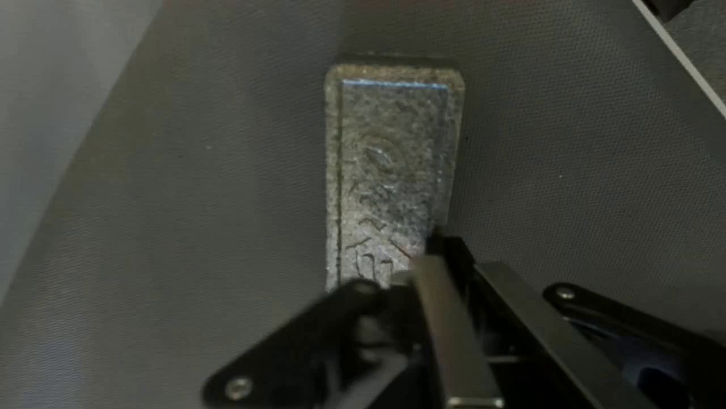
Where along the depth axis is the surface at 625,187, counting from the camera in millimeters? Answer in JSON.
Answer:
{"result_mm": 201}
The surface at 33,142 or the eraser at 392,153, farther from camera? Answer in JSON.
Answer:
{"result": "surface at 33,142"}
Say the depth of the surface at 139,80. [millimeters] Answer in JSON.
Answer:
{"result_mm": 188}
